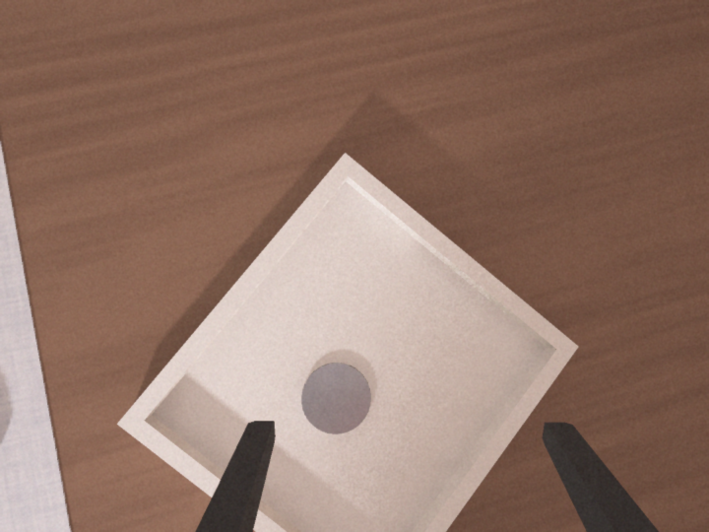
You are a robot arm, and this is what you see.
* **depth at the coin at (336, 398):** 6in
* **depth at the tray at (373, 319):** 7in
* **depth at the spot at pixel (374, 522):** 6in
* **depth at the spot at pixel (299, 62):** 7in
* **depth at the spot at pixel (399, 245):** 7in
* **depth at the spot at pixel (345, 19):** 7in
